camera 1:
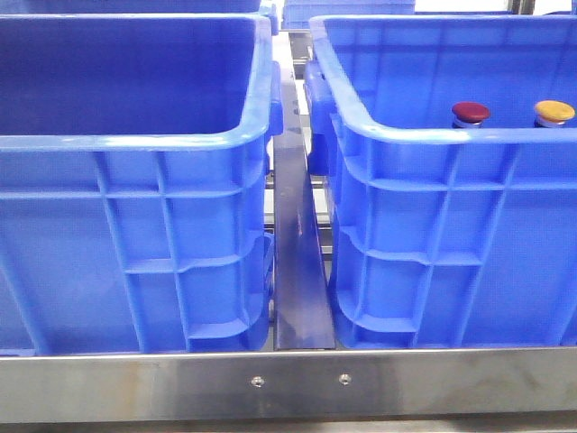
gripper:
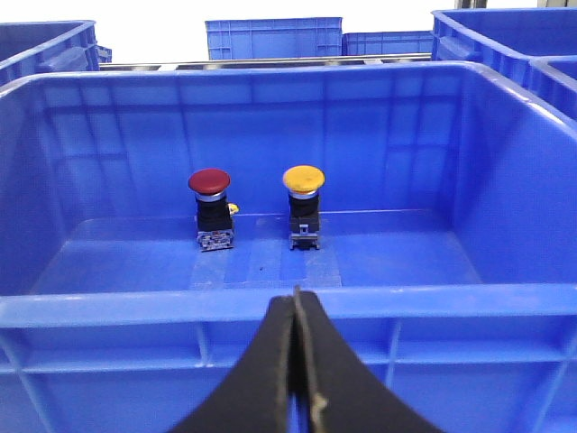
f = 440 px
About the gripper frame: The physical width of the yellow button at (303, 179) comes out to 1.5 in.
